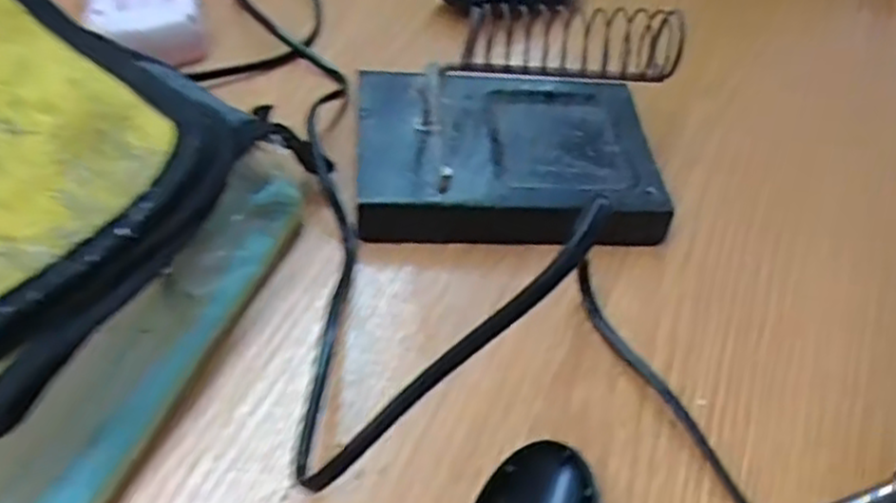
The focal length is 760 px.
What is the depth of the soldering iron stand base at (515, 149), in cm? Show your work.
Edges: (357, 158), (656, 162)
Actual size ≈ 12.8 cm
Size in pixels = √((656 − 357)² + (162 − 158)²) = 299 px
Distance = focal length × actual size / size in pixels = 760 × 12.8 / 299 = 32.5 cm
